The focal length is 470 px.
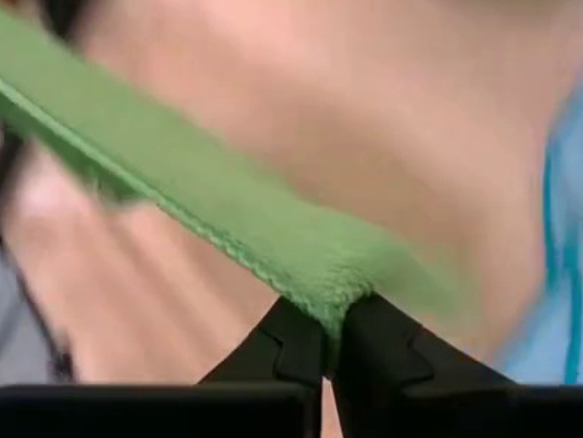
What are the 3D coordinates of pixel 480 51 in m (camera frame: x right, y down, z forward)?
(0.127, -0.113, 0.317)

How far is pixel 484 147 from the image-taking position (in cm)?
31.2

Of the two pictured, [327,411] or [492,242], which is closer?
[492,242]

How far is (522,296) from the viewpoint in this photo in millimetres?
293

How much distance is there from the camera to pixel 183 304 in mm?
452

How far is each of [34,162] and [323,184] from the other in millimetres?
468

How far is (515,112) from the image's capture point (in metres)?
0.303

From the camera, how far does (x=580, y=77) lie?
0.932ft

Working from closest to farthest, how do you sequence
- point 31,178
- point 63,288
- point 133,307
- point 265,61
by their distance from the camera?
1. point 265,61
2. point 133,307
3. point 63,288
4. point 31,178

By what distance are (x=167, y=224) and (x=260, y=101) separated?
0.521ft

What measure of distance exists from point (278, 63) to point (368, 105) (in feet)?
0.332

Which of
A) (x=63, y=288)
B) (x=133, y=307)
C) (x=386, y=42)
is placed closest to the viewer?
(x=386, y=42)

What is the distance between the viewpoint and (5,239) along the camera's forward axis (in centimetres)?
66.4

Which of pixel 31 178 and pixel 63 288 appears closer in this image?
pixel 63 288

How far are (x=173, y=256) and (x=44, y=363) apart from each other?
0.870 feet

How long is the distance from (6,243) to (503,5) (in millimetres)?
676

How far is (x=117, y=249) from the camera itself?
20.35 inches

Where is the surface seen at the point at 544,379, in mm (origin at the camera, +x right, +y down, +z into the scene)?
(145, 92, 276)

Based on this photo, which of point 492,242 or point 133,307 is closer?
point 492,242

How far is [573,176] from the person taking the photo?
0.900ft

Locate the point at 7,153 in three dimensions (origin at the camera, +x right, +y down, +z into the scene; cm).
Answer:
(-40.7, -9.4, 65.2)

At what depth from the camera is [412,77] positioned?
0.343 meters

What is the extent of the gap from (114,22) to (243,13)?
0.214 meters
